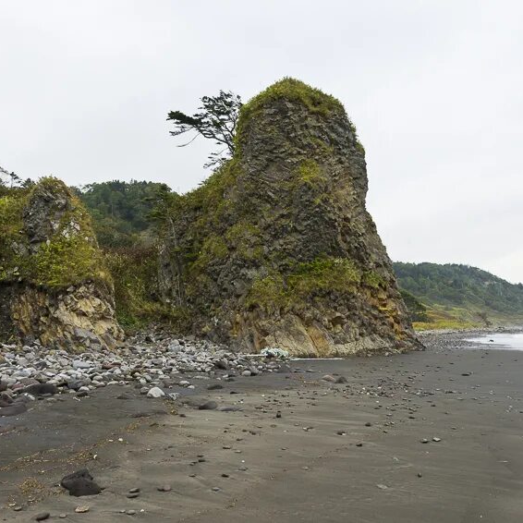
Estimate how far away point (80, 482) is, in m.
3.721
